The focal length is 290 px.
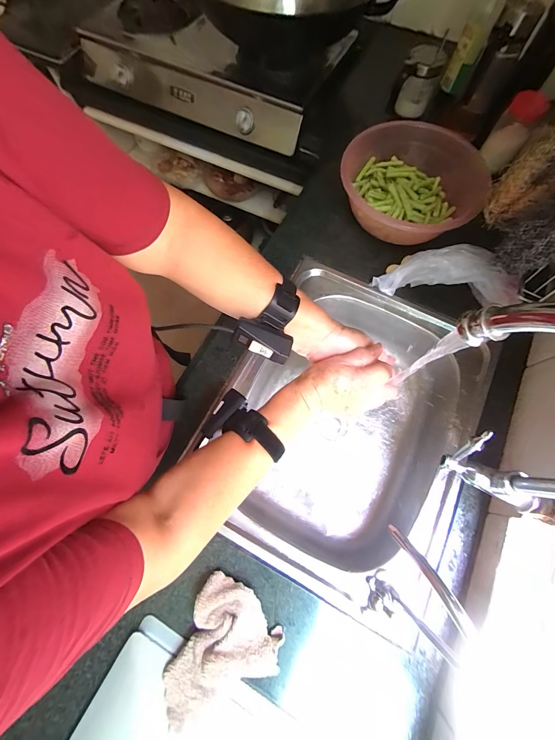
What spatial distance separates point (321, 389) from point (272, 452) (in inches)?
3.78

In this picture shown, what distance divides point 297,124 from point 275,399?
0.733m

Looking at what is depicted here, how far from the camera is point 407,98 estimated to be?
668mm

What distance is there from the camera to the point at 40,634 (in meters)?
0.153

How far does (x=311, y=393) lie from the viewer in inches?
14.22

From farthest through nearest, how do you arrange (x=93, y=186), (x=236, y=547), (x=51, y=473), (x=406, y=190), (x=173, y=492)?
(x=406, y=190)
(x=236, y=547)
(x=173, y=492)
(x=93, y=186)
(x=51, y=473)

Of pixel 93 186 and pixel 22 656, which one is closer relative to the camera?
pixel 22 656

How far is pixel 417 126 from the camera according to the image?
55.4 centimetres

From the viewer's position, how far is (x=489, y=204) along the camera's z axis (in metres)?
0.415

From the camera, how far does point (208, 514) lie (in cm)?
27.9

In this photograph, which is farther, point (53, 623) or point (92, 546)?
point (92, 546)

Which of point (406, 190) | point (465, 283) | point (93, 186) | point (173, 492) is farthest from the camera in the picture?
point (406, 190)

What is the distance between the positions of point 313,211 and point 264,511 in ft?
1.933

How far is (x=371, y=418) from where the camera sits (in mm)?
602

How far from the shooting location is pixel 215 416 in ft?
1.237

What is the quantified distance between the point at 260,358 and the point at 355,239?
0.303 m

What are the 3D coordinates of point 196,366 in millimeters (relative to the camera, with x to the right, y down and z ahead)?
(-137, -7, 494)

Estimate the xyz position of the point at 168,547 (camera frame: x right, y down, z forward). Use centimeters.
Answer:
(-9.4, 15.3, 25.2)

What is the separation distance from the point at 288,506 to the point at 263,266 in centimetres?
41.8

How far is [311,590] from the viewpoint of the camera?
1.301 ft

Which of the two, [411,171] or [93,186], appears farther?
[411,171]

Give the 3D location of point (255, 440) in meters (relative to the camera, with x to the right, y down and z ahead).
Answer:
(-0.025, 0.079, 0.330)

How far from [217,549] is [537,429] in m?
0.500
